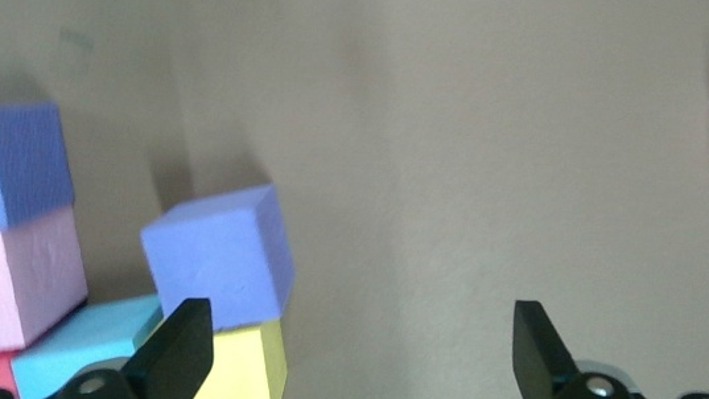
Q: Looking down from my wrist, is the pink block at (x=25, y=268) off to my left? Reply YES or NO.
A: YES.
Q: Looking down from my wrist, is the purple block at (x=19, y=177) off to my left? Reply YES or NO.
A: YES.
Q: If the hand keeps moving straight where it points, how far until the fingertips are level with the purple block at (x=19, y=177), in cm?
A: The purple block at (x=19, y=177) is 9.8 centimetres ahead.
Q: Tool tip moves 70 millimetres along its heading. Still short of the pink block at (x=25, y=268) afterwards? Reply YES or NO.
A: YES.
